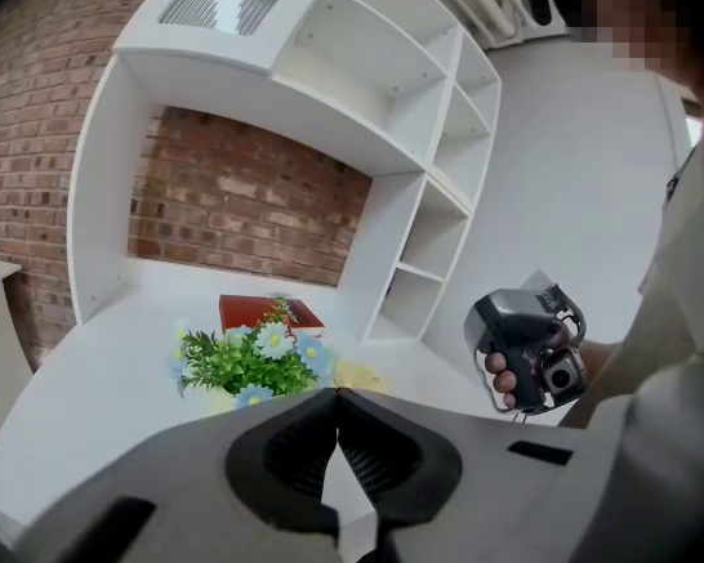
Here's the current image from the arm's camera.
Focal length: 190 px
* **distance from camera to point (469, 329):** 148 millimeters.
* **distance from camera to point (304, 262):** 714 millimeters.
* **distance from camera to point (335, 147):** 488 millimeters.
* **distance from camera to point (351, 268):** 674 millimeters.
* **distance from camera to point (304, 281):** 741 millimeters.
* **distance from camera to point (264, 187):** 553 millimeters.
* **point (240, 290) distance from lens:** 542 millimeters.
